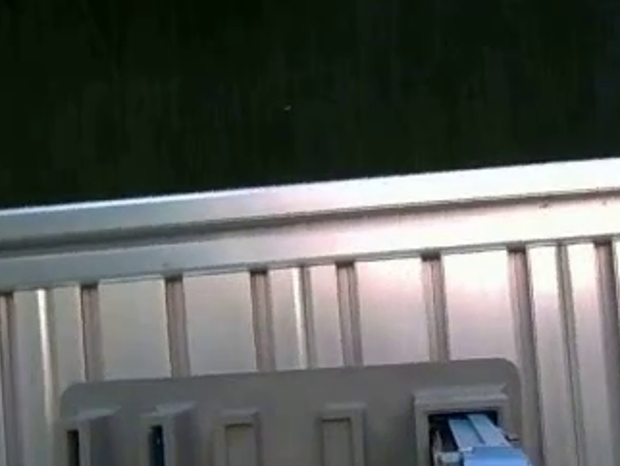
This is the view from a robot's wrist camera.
- Distance of point <576, 291> from the lens?
- approximately 0.335 metres
- At what distance from the camera does point <545, 441> appear?
- approximately 0.328 metres
- I want to know how far point <561, 310> is from point <576, 291>.
- approximately 0.011 metres
- How far is point <255, 162> from where the picture was taken?
- approximately 1.196 metres
- Depth check: which is nearer the camera, point <104, 230> or point <4, 89>?
- point <104, 230>
- Report the point-to-point distance between point <129, 116> and point <104, 230>.
- approximately 0.905 metres
